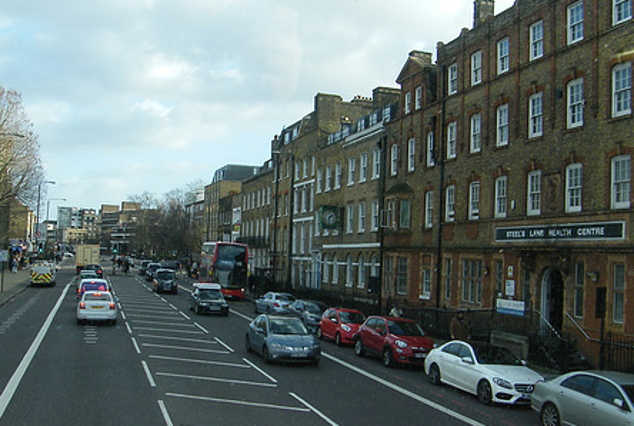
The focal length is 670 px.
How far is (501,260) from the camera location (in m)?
27.8

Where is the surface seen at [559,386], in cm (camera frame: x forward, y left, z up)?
(1397, -496, -355)

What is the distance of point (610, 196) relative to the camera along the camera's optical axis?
21.7 metres

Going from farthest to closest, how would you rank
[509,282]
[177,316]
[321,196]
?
[321,196]
[177,316]
[509,282]

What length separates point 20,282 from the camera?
59.9 metres

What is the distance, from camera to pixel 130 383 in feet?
53.3

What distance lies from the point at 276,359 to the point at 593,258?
428 inches

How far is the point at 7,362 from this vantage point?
62.9 ft

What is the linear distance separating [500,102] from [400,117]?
32.1 feet

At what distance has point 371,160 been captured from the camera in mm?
41388

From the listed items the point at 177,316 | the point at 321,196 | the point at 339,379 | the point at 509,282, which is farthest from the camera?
the point at 321,196

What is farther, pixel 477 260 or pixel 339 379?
pixel 477 260

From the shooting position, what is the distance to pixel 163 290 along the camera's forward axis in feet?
168

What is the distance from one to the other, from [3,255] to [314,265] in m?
20.7

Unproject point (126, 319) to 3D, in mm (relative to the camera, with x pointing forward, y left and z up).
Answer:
(32075, 8944, -4976)

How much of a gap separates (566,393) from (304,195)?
41.6 m

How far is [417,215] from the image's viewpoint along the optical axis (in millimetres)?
34995

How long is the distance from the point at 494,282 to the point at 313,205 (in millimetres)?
25065

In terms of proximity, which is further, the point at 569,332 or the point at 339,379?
the point at 569,332

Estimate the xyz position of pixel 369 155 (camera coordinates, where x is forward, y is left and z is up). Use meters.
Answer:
(41.81, -3.25, 3.61)

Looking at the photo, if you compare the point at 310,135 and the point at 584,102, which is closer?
the point at 584,102

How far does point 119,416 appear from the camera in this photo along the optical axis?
1274 centimetres

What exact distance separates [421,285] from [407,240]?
256 centimetres
